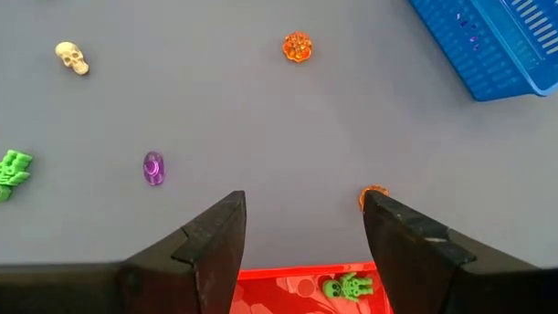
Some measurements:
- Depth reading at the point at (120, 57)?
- roughly 9.1 inches
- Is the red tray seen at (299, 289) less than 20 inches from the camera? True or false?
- true
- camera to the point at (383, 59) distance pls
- roughly 10.3 inches
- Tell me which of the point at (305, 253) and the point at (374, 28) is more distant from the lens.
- the point at (374, 28)
